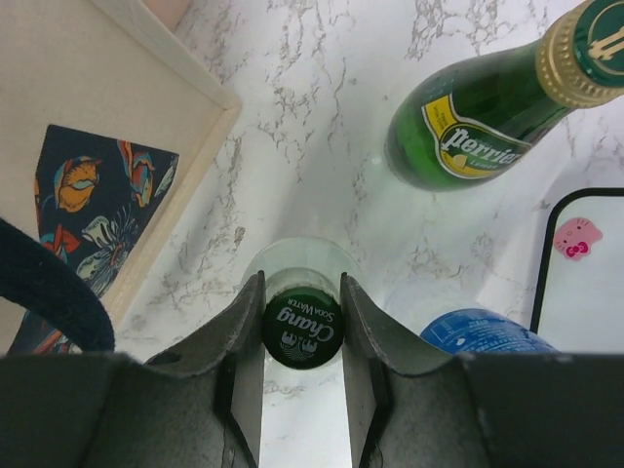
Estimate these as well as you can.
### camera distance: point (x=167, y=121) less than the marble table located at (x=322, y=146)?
yes

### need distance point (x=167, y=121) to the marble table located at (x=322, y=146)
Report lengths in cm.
11.4

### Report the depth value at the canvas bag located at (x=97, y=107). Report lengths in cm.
15.6

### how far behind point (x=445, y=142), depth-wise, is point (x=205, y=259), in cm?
11.9

